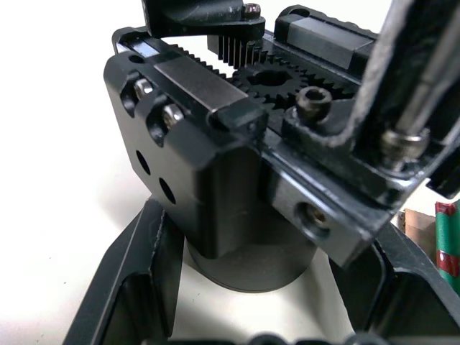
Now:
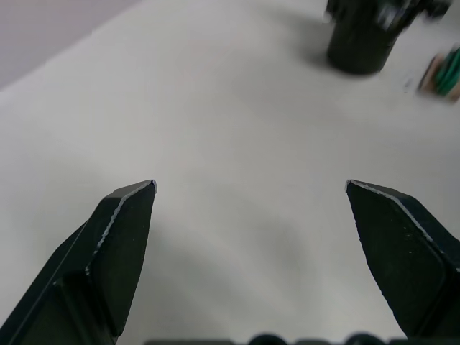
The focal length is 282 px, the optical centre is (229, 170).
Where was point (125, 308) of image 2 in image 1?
on the gripper
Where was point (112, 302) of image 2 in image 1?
on the gripper
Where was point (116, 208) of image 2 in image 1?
on the gripper
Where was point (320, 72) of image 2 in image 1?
hidden
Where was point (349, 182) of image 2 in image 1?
on the gripper
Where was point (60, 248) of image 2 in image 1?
on the gripper
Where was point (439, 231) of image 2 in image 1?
on the gripper
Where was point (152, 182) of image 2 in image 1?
on the gripper
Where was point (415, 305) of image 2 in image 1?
on the gripper
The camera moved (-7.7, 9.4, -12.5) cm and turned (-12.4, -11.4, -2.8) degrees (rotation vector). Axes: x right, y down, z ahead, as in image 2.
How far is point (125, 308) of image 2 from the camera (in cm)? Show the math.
Match in image 1: it moves with the camera, so can't triangulate
Depth ≈ 7.1 cm
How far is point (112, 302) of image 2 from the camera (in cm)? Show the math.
Match in image 1: it moves with the camera, so can't triangulate
Depth ≈ 6.5 cm
